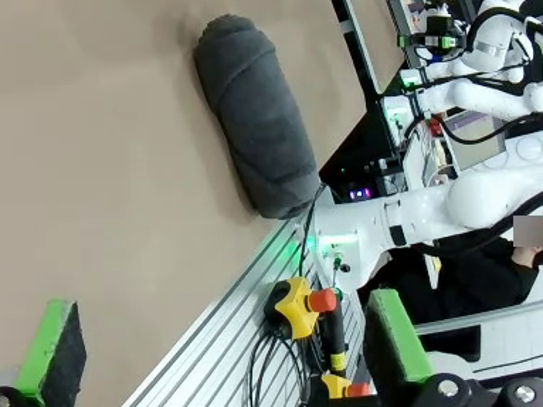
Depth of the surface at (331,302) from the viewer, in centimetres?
Close to 82.1 centimetres.
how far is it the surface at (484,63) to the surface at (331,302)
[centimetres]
I'd say 72.2 centimetres.
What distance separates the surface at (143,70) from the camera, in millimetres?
I'd say 415 millimetres.
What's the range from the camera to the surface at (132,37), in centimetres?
Roughly 40.7 centimetres from the viewpoint.
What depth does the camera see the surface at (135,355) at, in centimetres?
Estimated at 33.8 centimetres.
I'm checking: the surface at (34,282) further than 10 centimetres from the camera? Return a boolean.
true
